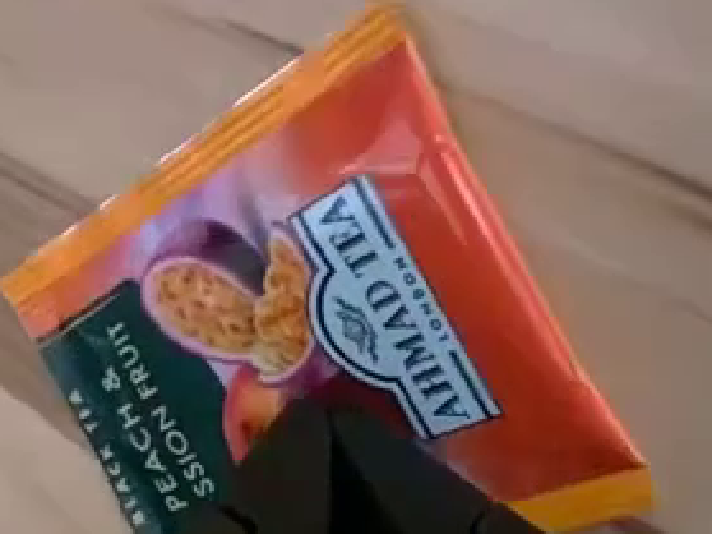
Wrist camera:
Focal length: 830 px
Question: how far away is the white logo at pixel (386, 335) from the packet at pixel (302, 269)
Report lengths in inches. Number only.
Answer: 0.5

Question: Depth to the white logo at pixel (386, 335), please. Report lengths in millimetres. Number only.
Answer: 103

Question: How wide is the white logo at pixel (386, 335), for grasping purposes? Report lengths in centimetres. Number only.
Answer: 1.6

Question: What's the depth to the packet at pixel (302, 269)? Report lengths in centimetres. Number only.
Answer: 10.7

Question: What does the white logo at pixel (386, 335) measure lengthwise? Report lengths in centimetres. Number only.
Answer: 3.3

